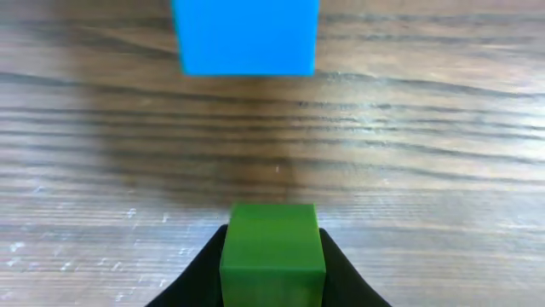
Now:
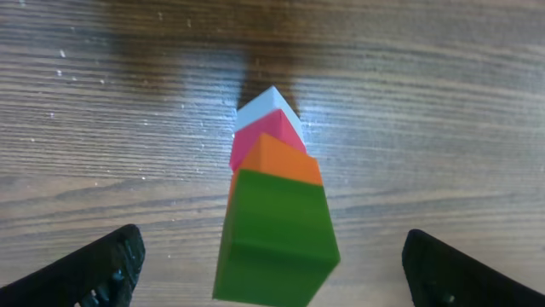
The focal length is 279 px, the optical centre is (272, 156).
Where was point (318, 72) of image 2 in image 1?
hidden
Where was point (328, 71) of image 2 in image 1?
hidden
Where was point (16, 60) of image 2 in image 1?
out of view
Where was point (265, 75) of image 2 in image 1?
hidden
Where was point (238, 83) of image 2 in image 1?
hidden
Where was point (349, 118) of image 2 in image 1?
hidden
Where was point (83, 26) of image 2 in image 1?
[38, 222]
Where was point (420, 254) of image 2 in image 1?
on the gripper
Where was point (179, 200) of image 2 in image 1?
out of view
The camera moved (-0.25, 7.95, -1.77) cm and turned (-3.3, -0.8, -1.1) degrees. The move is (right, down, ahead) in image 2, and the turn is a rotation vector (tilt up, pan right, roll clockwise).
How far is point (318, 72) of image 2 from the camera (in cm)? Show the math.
Match in image 1: hidden, so can't triangulate
Estimated depth ≈ 14.4 cm
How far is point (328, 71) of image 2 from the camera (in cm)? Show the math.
Match in image 1: hidden, so can't triangulate
Estimated depth ≈ 14.4 cm
